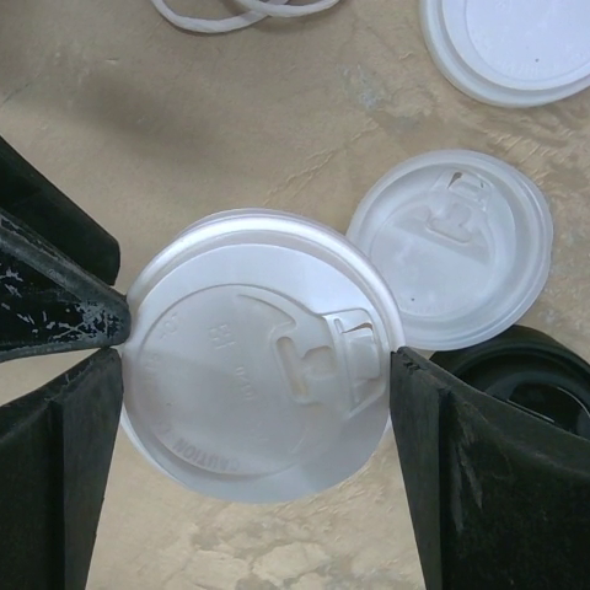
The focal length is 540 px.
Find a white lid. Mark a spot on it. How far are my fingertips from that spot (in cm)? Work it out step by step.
Where the fingertips would meet: pixel (254, 358), depth: about 15.0 cm
White lid: pixel (451, 230), depth: about 24.7 cm
Ahead = object depth - fingertip depth = 24.7 - 15.0 = 9.7 cm
Right of the fingertips: about 9.0 cm
Down from the fingertips: about -4.9 cm
Distance = sqrt(ahead^2 + right^2 + down^2) = sqrt(9.7^2 + 9.0^2 + (-4.9)^2) = 14.1 cm
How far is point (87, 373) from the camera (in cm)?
12.0
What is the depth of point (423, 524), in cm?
11.7
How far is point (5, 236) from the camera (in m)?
0.114
